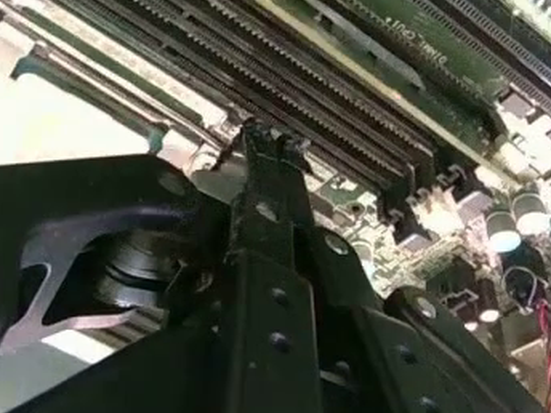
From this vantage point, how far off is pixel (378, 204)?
Approximately 17 cm.

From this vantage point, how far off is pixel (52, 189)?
Approximately 9 cm.

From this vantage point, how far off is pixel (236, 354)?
Approximately 8 cm.

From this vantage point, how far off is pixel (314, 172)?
Approximately 18 cm.

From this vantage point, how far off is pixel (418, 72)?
Approximately 15 cm.

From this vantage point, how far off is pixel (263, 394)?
Approximately 7 cm.

